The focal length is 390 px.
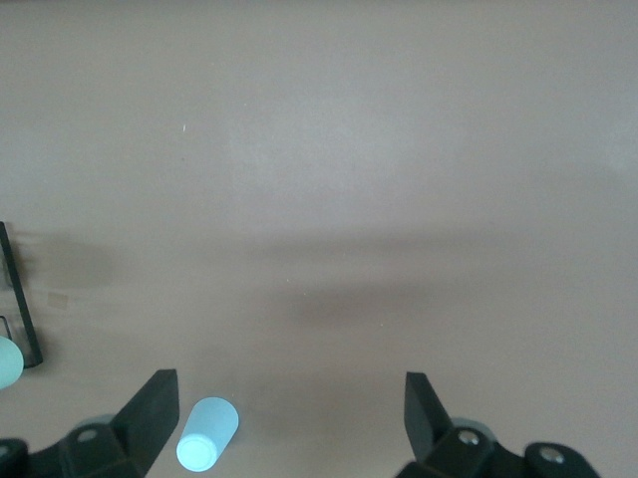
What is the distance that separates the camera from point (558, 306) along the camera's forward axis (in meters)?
0.563

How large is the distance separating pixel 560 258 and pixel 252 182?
457mm

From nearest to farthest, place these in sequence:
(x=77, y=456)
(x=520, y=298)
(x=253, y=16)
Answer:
1. (x=77, y=456)
2. (x=253, y=16)
3. (x=520, y=298)

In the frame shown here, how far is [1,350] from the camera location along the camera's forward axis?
49.8cm

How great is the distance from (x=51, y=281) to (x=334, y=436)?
496mm

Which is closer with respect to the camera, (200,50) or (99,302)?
(200,50)

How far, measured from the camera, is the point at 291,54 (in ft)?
1.726

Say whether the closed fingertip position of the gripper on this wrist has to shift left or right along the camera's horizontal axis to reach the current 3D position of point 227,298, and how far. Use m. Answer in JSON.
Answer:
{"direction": "left", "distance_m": 0.129}

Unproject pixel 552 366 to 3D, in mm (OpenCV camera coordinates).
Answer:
(348, 191, 575)

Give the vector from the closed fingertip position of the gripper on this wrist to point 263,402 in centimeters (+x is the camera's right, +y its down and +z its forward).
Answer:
(-7.9, 19.2, 43.3)

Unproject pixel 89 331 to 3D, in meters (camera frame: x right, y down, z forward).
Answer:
(-0.358, 0.140, 0.590)

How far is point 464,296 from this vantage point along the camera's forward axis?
1.853ft

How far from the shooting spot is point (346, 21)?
0.518m

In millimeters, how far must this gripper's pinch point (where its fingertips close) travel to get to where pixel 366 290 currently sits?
411

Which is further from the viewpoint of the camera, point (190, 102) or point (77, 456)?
point (190, 102)

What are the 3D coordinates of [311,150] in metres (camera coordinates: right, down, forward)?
(-0.014, -0.126, 0.543)

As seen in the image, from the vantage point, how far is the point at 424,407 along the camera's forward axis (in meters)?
0.121

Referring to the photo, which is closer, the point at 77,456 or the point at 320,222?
the point at 77,456

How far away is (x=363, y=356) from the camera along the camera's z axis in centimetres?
58.1

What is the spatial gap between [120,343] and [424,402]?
0.590 metres

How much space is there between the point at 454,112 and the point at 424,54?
88 millimetres

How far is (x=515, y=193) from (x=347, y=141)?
0.249 m

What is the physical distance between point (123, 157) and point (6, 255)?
233 millimetres

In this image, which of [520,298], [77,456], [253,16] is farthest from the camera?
[520,298]

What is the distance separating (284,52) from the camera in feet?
1.726

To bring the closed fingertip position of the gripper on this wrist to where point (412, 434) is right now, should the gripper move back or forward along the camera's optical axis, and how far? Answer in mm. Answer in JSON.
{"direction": "back", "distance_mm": 26}

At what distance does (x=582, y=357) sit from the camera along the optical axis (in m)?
0.572
